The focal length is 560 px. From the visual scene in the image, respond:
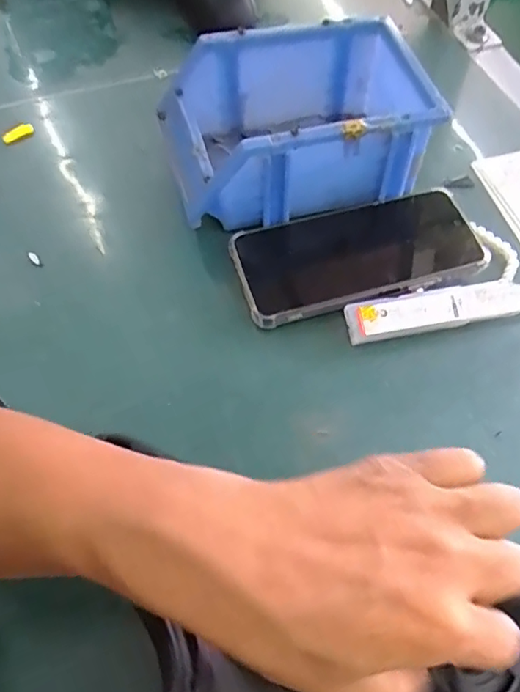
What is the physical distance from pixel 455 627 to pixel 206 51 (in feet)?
1.32

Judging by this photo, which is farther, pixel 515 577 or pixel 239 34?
pixel 239 34

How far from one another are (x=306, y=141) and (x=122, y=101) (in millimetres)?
218

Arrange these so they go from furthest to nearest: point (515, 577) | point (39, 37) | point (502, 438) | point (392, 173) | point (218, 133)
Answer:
point (39, 37)
point (218, 133)
point (392, 173)
point (502, 438)
point (515, 577)

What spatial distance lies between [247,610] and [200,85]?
387mm

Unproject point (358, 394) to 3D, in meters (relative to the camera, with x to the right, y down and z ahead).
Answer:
(0.063, 0.031, 0.354)

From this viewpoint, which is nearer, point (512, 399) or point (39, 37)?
point (512, 399)

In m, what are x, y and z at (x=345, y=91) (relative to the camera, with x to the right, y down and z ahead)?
(0.071, -0.208, 0.478)

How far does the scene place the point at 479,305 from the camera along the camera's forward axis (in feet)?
1.22

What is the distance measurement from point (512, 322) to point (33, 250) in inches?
13.10

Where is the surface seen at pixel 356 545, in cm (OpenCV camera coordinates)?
(3.1, 6.3, 17.2)

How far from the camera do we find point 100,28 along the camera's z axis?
578mm

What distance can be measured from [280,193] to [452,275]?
13.0 cm

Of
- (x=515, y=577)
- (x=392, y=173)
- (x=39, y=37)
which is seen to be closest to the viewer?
(x=515, y=577)

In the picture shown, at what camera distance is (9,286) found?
39.5cm

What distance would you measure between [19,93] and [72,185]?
130mm

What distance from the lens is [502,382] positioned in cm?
35.1

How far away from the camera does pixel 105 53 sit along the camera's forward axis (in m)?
0.56

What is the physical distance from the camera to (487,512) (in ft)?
0.62

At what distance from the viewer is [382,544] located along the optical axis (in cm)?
17.2

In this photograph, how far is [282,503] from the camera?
186 mm

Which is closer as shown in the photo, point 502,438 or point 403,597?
point 403,597

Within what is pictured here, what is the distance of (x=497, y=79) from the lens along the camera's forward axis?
1.904ft
